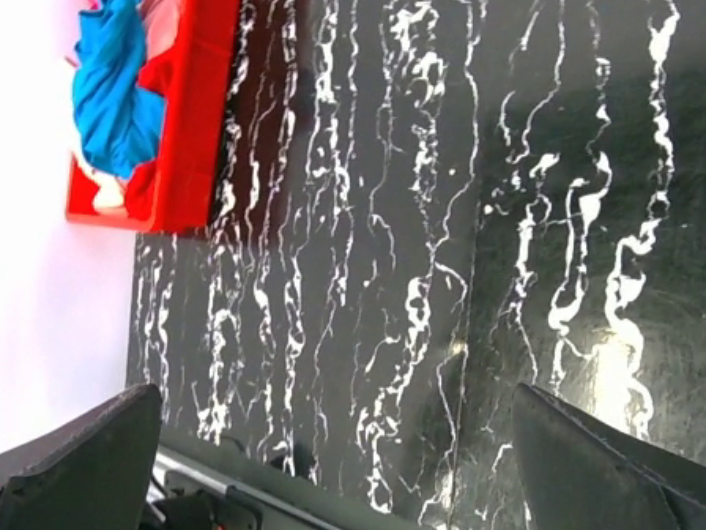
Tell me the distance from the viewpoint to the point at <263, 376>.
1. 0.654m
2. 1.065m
1
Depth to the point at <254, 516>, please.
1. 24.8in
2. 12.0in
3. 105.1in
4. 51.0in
1
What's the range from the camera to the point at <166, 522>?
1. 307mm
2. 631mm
2
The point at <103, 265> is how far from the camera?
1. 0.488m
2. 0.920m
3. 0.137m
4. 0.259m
2
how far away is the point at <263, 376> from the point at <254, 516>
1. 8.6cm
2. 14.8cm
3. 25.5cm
2
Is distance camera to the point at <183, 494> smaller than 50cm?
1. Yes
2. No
2
